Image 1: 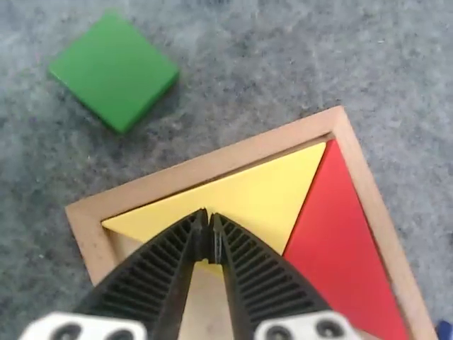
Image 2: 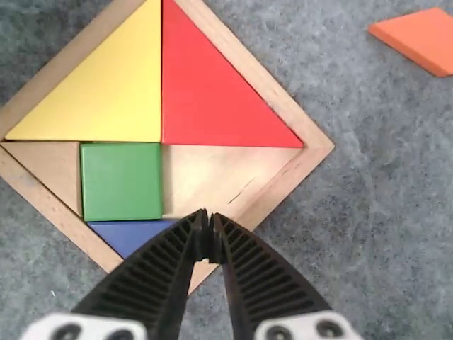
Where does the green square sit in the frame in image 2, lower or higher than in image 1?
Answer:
Lower.
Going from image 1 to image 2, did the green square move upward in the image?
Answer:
No.
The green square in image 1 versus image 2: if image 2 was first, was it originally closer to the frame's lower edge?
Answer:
Yes.
